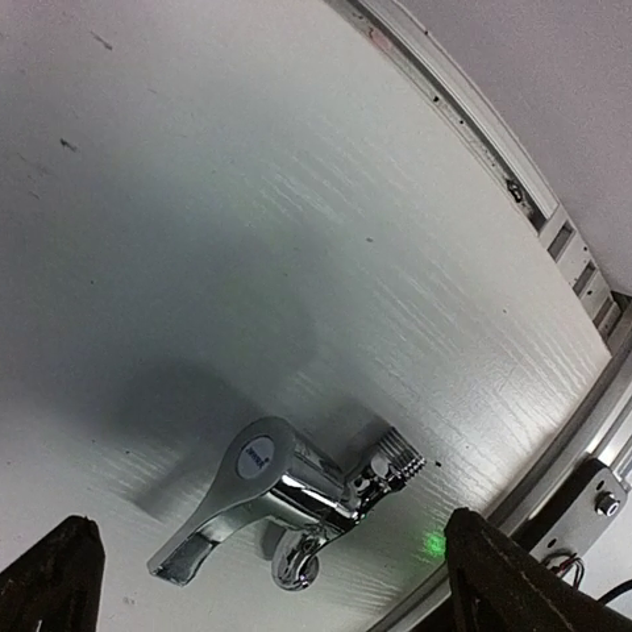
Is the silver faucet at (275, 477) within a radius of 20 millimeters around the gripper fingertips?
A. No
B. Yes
A.

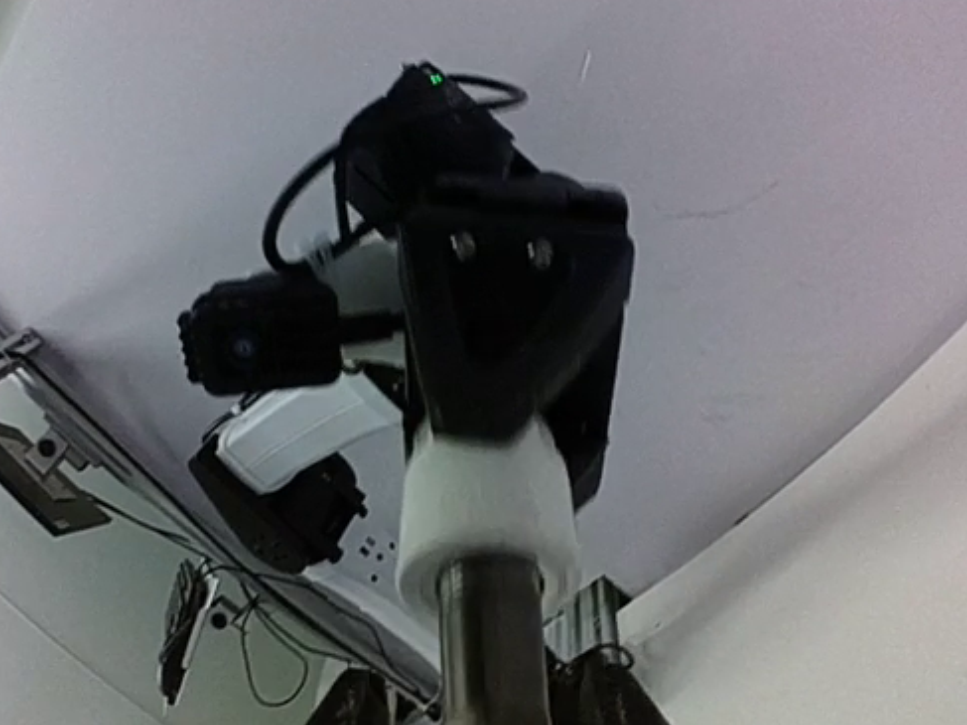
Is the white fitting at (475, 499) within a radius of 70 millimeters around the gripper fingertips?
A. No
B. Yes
B.

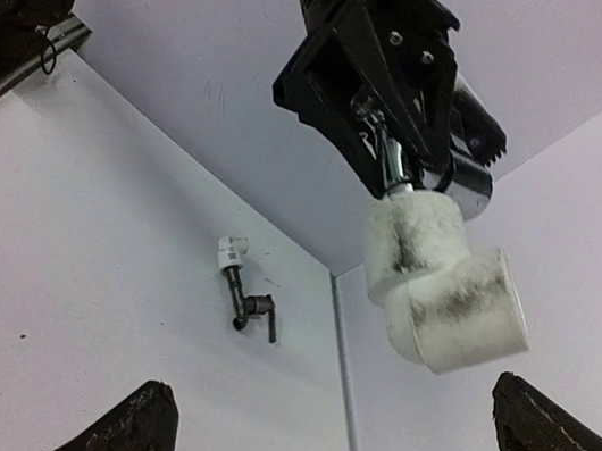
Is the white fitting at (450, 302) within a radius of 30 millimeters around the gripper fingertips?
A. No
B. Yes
A.

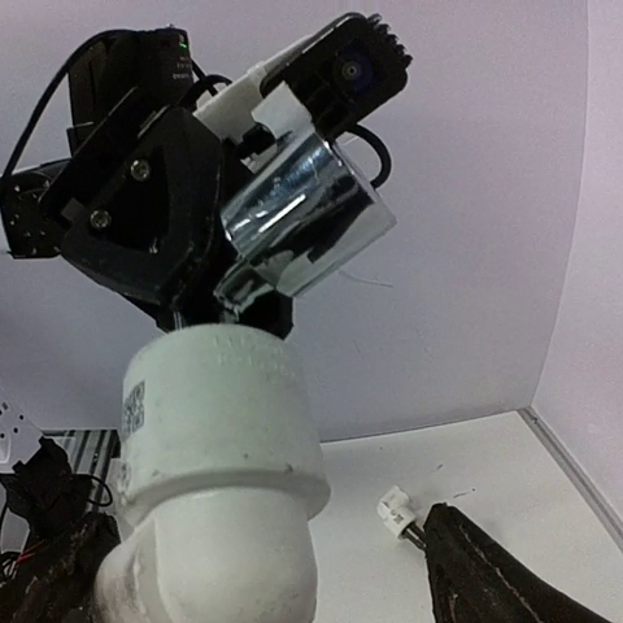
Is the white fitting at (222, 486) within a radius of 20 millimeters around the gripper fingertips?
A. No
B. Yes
A.

